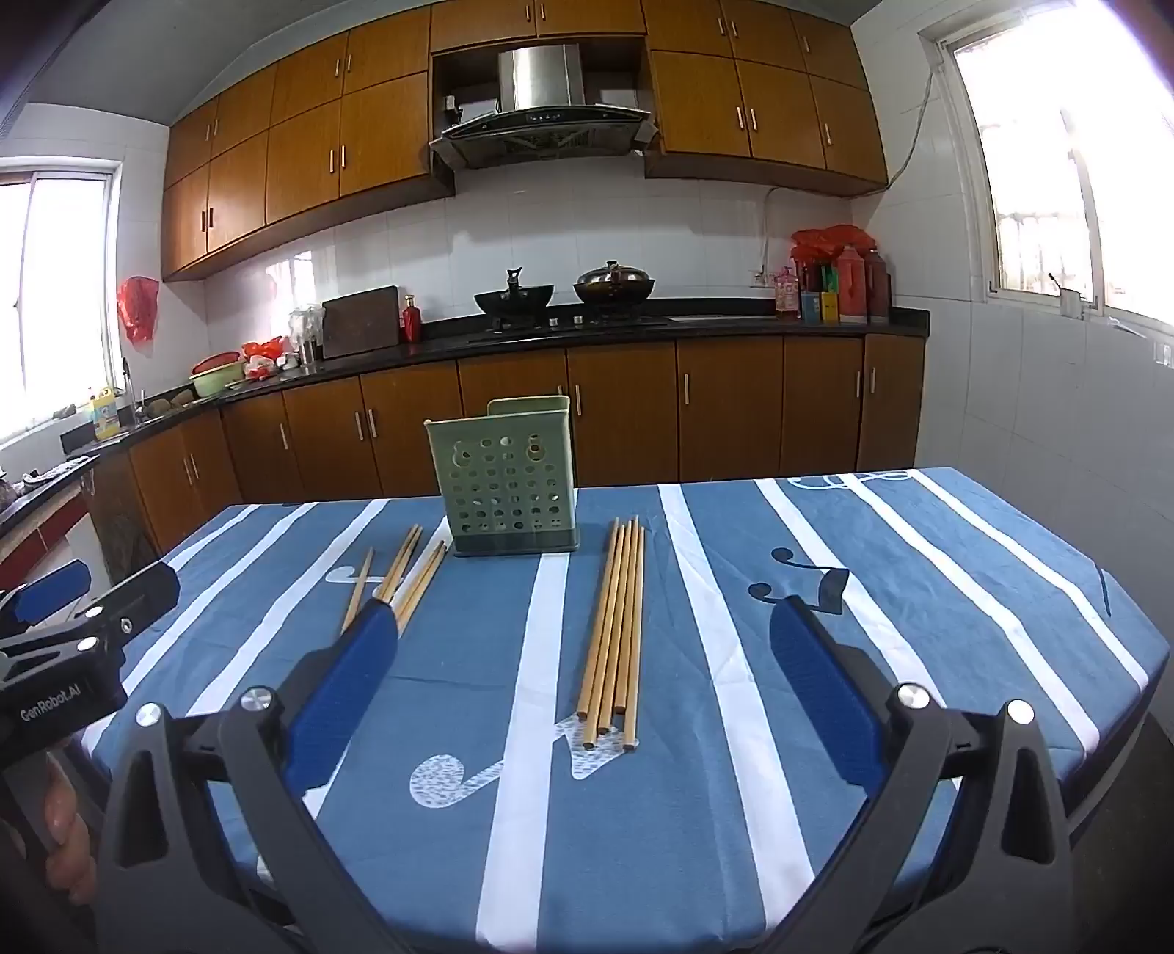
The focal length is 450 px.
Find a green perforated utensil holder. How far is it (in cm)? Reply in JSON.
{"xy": [503, 465], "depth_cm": 40.4}
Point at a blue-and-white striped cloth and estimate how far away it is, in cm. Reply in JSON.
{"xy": [467, 809], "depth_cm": 18.6}
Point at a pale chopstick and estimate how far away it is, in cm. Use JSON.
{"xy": [613, 541], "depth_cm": 43.8}
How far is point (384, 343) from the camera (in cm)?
186.4
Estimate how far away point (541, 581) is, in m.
0.394
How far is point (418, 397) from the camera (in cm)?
148.8
